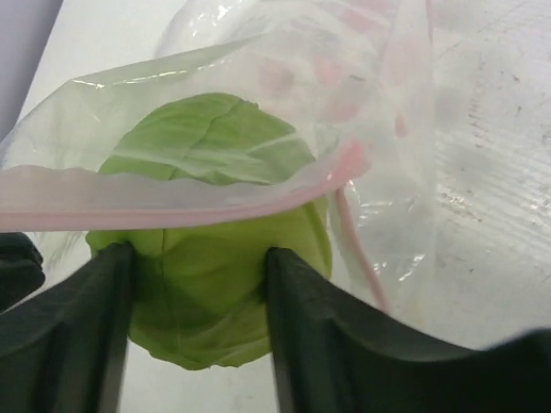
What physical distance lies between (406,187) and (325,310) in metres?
0.210

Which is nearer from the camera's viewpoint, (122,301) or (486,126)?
(122,301)

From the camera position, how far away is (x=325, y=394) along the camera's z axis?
0.079m

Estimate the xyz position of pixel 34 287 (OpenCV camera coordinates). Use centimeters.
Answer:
(-6.7, 2.3, 12.1)

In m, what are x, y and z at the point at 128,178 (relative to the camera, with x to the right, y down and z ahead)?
(-0.037, -0.007, 0.114)

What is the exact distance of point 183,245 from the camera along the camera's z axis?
0.125 meters

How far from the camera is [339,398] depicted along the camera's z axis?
7.2 centimetres

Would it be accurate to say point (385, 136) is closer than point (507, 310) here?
No

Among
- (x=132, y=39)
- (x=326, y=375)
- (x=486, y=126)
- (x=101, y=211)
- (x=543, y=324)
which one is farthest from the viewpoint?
(x=132, y=39)

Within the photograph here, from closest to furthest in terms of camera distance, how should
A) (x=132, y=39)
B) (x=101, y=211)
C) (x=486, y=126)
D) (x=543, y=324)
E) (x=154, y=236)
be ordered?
(x=101, y=211)
(x=154, y=236)
(x=543, y=324)
(x=486, y=126)
(x=132, y=39)

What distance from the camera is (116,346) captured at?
0.113m

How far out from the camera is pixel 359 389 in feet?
0.207

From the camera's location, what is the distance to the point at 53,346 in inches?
2.70

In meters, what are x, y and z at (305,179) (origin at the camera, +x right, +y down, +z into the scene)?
(0.008, -0.007, 0.128)

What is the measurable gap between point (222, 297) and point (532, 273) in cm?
19.4

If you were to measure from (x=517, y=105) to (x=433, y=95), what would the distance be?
44mm

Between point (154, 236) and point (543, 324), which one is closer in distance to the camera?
point (154, 236)

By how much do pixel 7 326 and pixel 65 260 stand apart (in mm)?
413

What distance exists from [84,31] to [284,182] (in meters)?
0.454

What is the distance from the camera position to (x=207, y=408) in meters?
0.345

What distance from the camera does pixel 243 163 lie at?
13.3cm

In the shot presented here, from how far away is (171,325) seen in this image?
0.427ft
